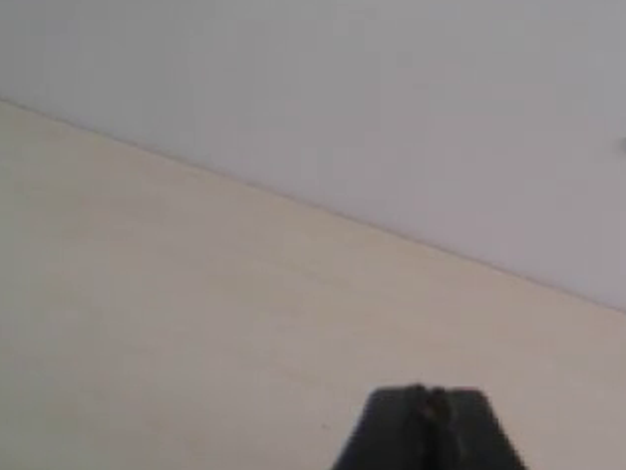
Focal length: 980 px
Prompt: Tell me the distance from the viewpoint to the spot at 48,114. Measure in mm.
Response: Roughly 721 mm

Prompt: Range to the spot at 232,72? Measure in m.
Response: Roughly 0.680 m

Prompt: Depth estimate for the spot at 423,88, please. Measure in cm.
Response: Roughly 66.1 cm

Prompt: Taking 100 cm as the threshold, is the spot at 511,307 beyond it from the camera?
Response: No

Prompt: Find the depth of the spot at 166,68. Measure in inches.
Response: Roughly 27.0 in

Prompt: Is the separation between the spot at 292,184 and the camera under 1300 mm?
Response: Yes

